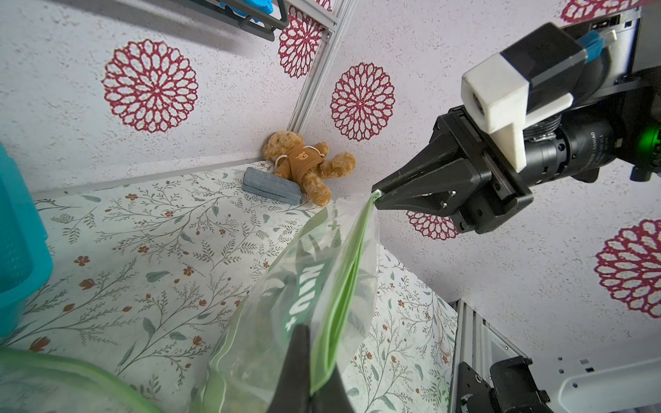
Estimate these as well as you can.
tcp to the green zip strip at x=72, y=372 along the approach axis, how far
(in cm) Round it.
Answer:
9
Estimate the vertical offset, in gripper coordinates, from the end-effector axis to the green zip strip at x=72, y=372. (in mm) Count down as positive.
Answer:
185
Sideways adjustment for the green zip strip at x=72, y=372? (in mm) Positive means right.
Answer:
-269
